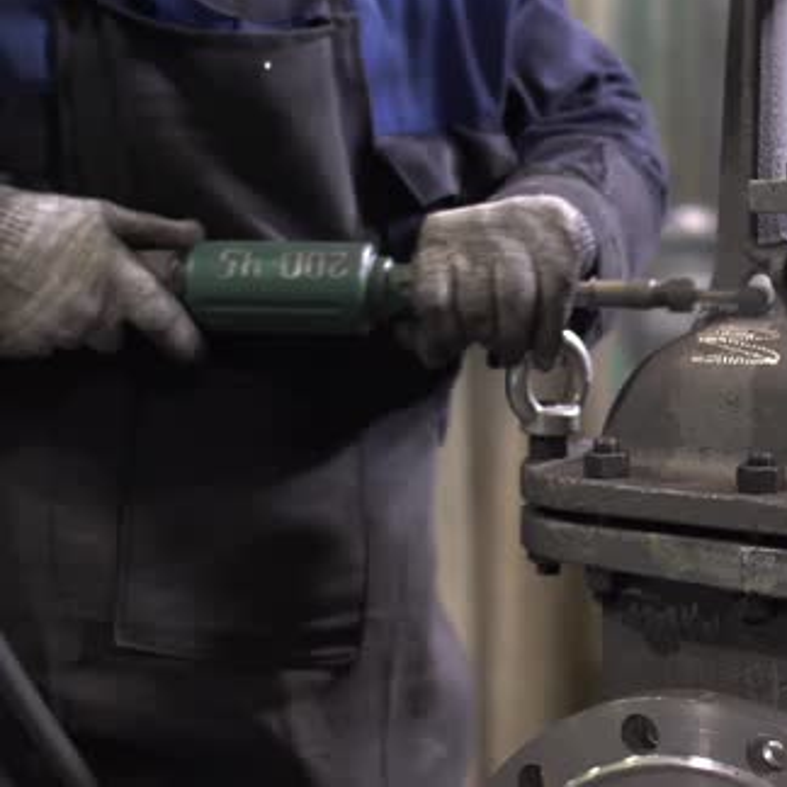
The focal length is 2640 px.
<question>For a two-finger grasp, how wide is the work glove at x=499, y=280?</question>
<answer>About 0.11 meters.</answer>
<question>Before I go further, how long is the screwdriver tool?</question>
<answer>About 0.36 meters.</answer>
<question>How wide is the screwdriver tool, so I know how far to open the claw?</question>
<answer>About 0.05 meters.</answer>
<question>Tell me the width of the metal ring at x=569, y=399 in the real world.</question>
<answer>About 0.06 meters.</answer>
